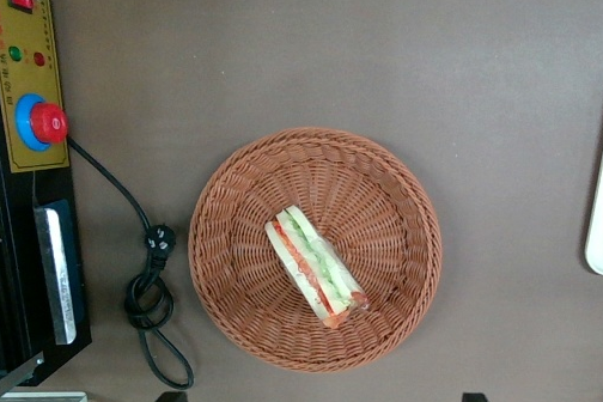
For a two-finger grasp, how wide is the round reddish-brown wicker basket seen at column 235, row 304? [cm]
About 29.1 cm
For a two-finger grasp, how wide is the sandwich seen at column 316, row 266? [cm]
About 5.2 cm
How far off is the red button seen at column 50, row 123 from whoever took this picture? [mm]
About 495 mm
